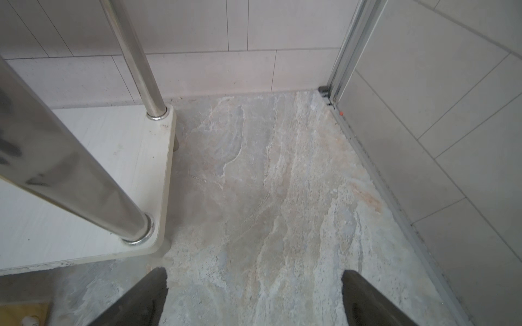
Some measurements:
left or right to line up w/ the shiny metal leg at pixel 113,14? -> Left.
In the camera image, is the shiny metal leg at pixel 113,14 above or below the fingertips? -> Above.
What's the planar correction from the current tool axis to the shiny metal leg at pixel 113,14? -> Left 129mm, up 134mm.
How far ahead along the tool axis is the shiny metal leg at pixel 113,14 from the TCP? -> 146mm.
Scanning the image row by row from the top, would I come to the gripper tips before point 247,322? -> Yes.
